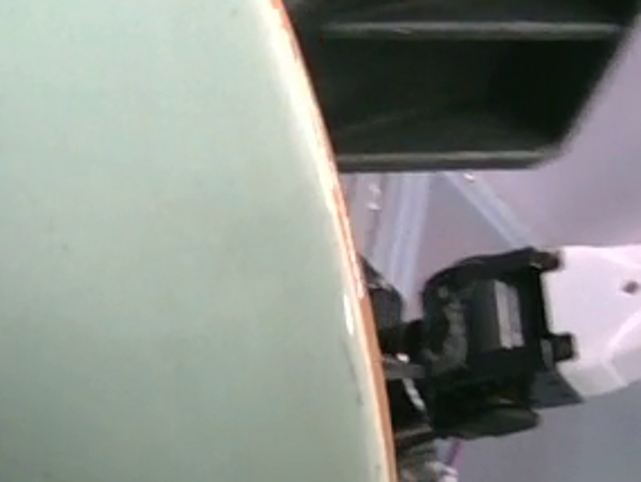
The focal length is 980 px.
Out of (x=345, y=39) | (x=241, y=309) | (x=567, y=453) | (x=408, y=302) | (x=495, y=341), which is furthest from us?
(x=567, y=453)

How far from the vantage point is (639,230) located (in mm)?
893

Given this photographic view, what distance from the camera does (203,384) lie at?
7.8 centimetres

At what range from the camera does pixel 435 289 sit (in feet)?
1.802

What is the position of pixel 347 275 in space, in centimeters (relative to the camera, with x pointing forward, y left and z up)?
(7.7, -0.2, -0.3)

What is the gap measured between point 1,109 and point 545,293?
1.501 ft

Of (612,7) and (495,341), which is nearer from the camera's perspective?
(612,7)

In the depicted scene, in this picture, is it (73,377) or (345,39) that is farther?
(345,39)

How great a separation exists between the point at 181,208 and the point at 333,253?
0.012 meters

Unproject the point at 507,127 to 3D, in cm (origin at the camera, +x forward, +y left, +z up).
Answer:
(17.5, -2.9, 1.8)

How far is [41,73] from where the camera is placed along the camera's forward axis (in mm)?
81

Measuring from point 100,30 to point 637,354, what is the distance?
45.9 cm

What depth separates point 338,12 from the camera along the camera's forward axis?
0.139 m

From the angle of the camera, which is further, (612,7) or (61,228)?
(612,7)

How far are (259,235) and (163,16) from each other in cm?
2.0

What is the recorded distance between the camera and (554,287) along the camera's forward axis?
1.696 ft

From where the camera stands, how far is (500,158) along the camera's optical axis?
17.3cm

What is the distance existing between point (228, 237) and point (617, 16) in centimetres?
10.3

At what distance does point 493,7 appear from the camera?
6.15 inches

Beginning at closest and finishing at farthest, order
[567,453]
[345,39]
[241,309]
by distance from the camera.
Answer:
[241,309] < [345,39] < [567,453]

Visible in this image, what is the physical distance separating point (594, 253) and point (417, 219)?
247 millimetres

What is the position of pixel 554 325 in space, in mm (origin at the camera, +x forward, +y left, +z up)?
(511, -109, -42)

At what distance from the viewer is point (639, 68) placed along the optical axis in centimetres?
77.7
